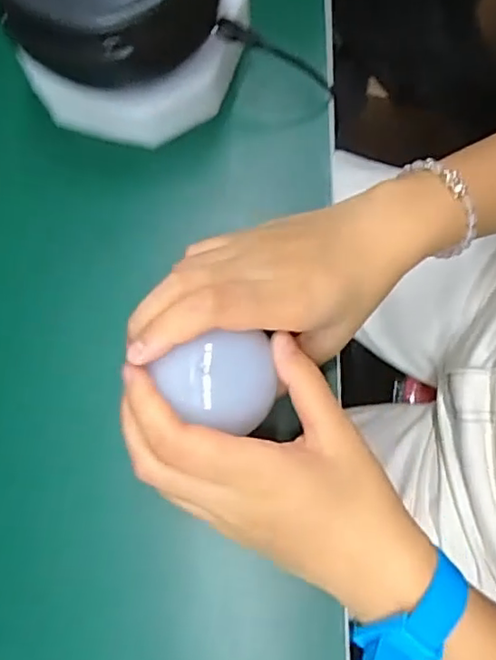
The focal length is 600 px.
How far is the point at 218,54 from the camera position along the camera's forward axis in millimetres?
302

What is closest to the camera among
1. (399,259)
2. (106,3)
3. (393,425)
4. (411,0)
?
(106,3)

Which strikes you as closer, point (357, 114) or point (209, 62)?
point (209, 62)

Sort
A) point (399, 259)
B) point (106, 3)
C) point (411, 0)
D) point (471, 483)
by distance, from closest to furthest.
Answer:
point (106, 3)
point (399, 259)
point (471, 483)
point (411, 0)

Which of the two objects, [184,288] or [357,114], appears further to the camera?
[357,114]

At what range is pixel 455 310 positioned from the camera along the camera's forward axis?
506mm

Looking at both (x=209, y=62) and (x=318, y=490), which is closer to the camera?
(x=318, y=490)

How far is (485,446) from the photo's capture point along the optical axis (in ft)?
1.426

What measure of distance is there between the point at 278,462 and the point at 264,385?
0.120ft

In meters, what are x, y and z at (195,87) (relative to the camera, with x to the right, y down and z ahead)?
(-0.027, -0.129, 0.311)

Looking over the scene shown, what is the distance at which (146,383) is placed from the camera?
0.815ft

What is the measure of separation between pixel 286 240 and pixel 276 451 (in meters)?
0.097

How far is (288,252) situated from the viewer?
0.897 feet

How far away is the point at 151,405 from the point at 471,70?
57.2 centimetres

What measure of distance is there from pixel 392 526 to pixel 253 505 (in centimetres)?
6.1

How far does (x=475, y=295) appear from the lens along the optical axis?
1.641 ft

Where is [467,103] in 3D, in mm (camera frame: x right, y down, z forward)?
(248, -255, 645)

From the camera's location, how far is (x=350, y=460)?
258 millimetres

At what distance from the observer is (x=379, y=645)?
0.832 feet

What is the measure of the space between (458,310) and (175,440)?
346mm

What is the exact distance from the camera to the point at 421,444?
49.4 cm

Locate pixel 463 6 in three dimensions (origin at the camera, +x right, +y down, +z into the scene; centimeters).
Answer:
(23.3, -34.9, 61.1)

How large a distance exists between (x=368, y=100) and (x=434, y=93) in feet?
0.249
